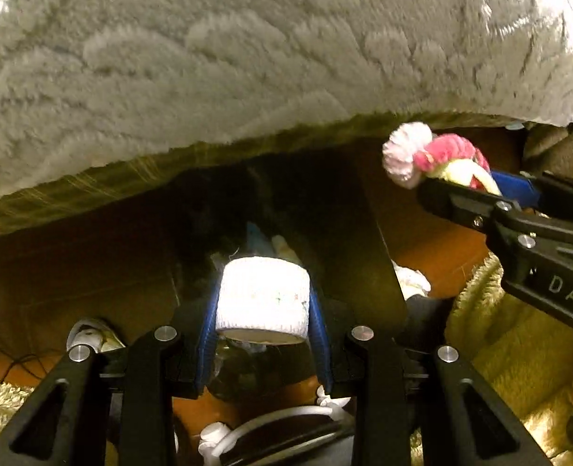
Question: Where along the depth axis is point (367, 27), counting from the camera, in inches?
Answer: I'd say 3 inches.

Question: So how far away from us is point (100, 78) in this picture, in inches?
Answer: Point (100, 78) sits about 2 inches away.

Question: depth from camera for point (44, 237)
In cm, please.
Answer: Estimated at 36 centimeters.

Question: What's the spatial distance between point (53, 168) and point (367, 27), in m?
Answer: ~0.13 meters

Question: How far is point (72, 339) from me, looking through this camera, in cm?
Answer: Point (72, 339) sits about 33 centimeters away.

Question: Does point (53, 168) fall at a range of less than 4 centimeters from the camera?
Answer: no

